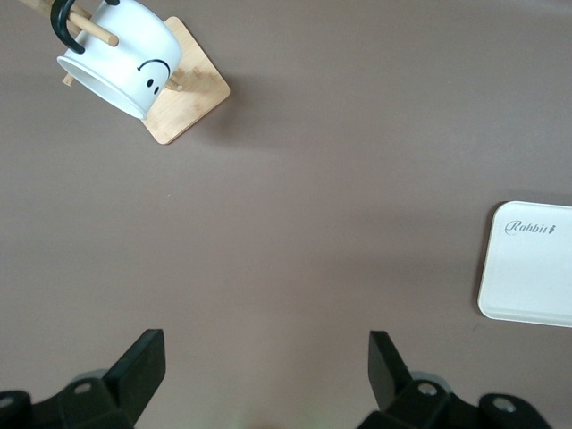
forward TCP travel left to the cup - 7.3 in
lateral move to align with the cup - 5.7 in left
